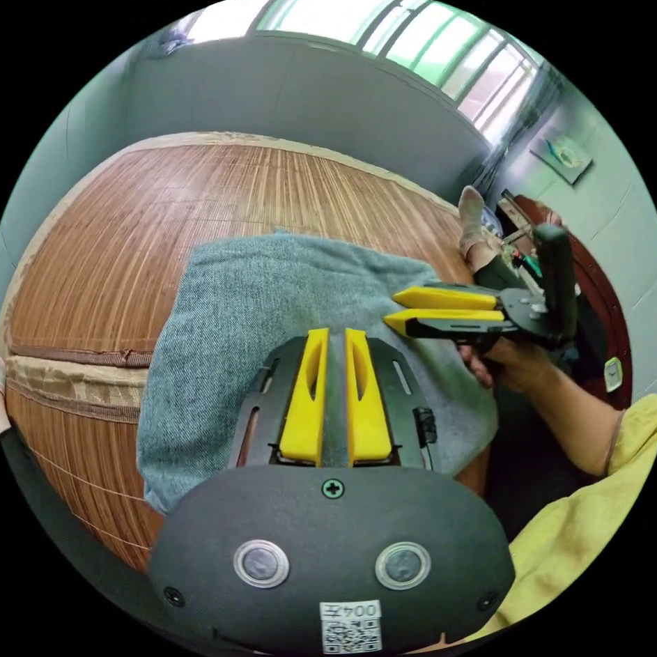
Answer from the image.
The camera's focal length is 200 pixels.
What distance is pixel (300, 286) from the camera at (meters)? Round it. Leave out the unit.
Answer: 0.18
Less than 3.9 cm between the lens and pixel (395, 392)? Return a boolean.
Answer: False
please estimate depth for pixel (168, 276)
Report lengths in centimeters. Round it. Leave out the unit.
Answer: 18
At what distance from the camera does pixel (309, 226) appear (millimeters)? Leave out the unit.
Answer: 301
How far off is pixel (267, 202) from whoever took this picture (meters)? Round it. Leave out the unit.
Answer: 0.30
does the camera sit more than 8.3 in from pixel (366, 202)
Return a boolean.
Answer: True
